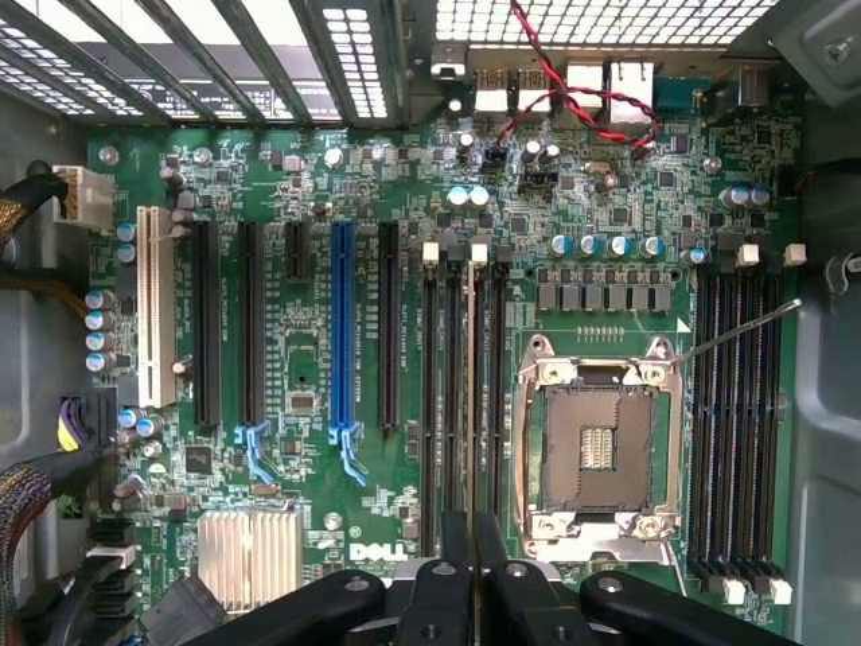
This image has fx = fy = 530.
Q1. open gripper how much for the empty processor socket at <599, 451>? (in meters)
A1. 0.049 m

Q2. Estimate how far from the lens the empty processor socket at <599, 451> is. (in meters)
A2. 0.244 m

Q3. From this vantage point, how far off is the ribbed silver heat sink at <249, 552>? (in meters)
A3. 0.239 m

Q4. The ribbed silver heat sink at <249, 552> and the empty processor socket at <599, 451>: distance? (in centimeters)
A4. 16.6 cm

